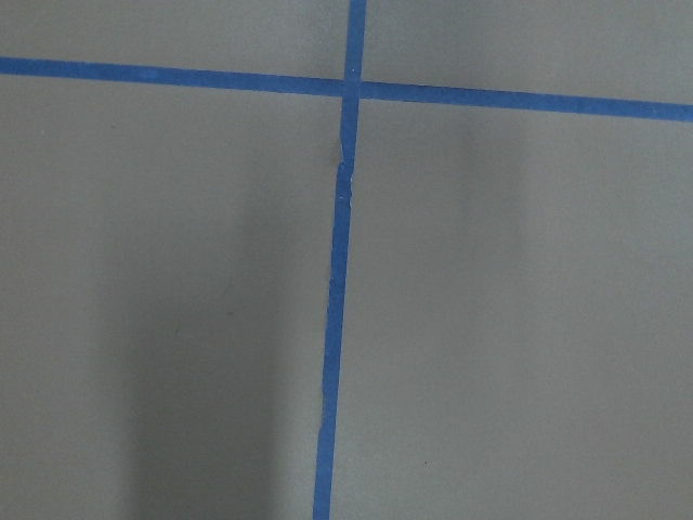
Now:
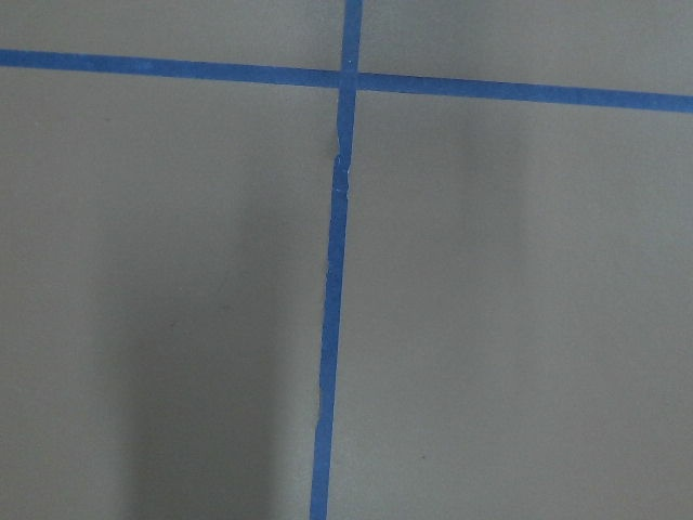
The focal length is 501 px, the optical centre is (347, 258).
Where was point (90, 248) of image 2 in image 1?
[95, 255]
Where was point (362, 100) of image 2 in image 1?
[365, 108]
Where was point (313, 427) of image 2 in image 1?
[316, 432]
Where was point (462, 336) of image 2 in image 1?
[464, 342]
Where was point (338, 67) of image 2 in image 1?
[341, 76]
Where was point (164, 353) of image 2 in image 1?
[168, 359]
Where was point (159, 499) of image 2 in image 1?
[163, 504]
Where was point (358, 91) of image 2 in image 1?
[362, 100]
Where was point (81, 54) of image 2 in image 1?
[87, 63]
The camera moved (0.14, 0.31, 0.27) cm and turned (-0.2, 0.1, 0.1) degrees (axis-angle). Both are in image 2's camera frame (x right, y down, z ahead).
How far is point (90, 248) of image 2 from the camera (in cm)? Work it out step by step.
In image 1: (95, 255)
Lens distortion: small
Without the rotation = (95, 255) rotated by (0.2, -0.1, -0.1) degrees = (94, 254)
Parallax in y = 254 − 248 = 6 px, too small to triangulate
Depth ≈ 29.6 cm
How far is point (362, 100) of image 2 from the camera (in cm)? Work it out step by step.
In image 1: (365, 108)
Lens distortion: small
Without the rotation = (365, 108) rotated by (0.2, -0.1, -0.1) degrees = (364, 106)
Parallax in y = 106 − 100 = 6 px, too small to triangulate
Depth ≈ 29.7 cm
